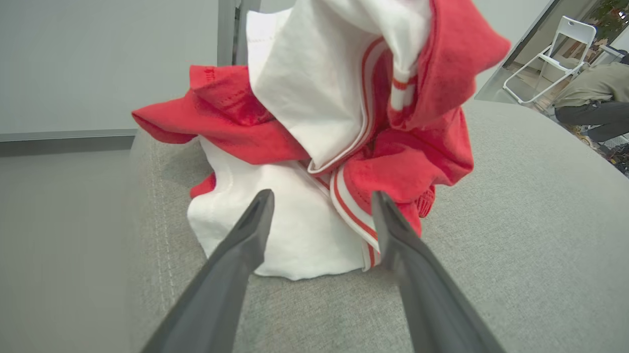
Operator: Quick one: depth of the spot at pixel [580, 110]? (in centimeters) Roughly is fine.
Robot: Roughly 157 centimeters from the viewpoint.
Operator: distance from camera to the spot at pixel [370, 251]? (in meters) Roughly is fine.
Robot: 0.17 meters, roughly.
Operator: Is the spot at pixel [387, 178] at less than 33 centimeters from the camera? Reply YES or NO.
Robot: YES.
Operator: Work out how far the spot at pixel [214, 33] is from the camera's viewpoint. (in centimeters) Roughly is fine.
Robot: 49 centimeters, roughly.
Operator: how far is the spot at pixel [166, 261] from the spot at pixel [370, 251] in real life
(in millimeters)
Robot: 147 millimeters or so.
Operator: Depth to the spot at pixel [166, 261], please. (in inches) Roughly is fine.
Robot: Roughly 7 inches.
